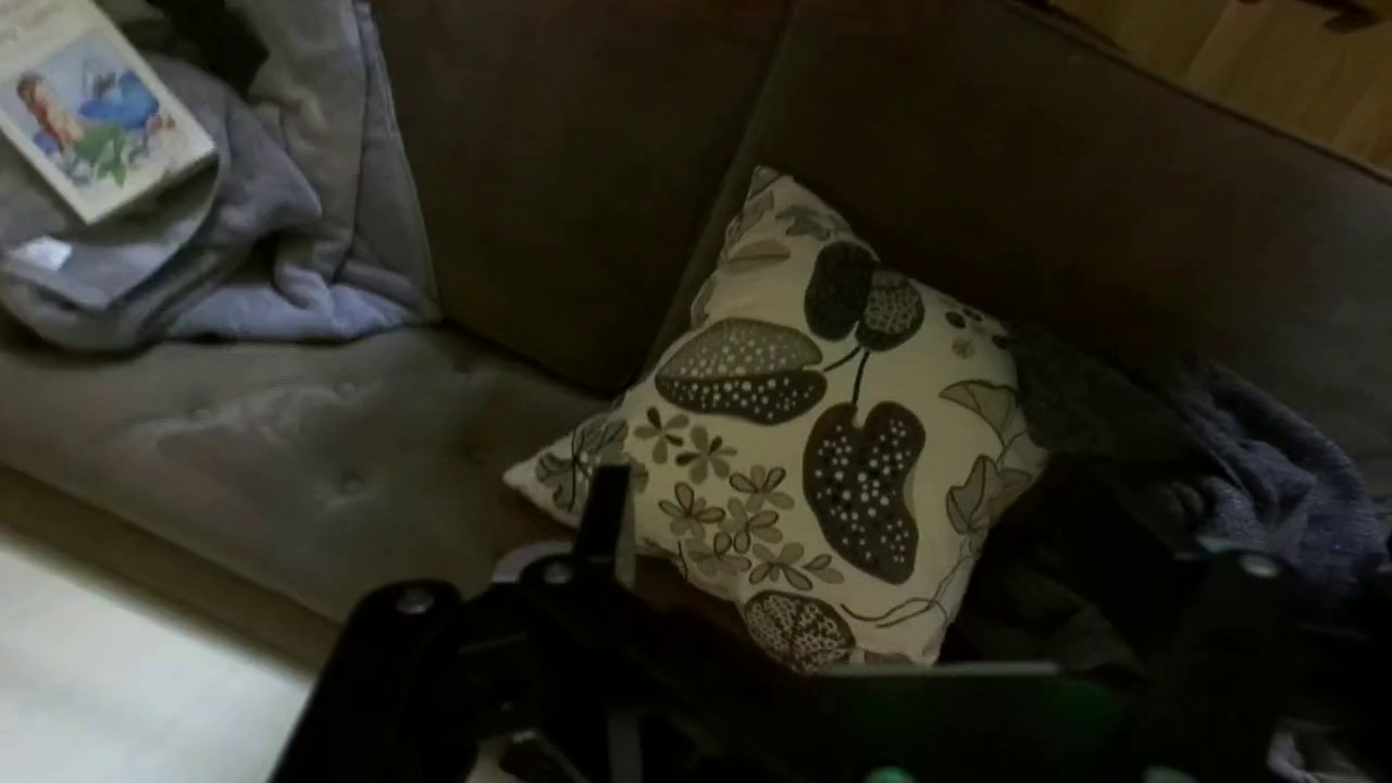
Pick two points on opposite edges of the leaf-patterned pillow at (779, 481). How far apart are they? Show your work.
Physical size ≈ 32.9 cm
Opposite edges: (704, 589), (918, 282)
Size in the image = √((918 − 704)² + (589 − 282)²) = 374 px
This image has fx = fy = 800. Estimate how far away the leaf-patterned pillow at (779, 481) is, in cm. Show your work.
Depth = focal length × physical size / size in the image = 800 × 32.9 / 374 = 70.4 cm
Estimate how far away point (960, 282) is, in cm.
79.2
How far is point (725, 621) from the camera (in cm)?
77.8
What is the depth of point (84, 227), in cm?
71.7
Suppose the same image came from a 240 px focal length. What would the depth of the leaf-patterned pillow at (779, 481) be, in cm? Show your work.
Depth = focal length × physical size / size in the image = 240 × 32.9 / 374 = 21.1 cm
